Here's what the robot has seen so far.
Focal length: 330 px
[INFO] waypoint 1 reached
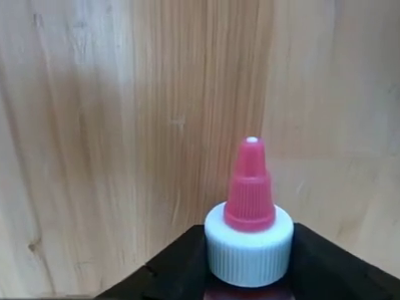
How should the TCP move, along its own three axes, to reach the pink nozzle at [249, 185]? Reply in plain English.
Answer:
Roughly 0.2 cm left, 2.5 cm up and 1.4 cm back.
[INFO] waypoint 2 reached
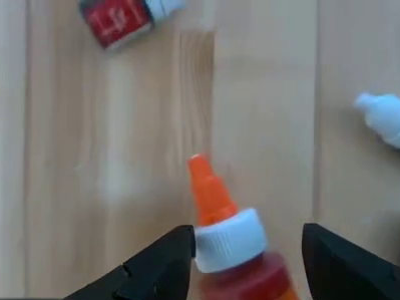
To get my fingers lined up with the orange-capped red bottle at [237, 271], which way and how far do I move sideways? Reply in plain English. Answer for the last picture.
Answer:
0.4 cm left to line up with the orange-capped red bottle at [237, 271].
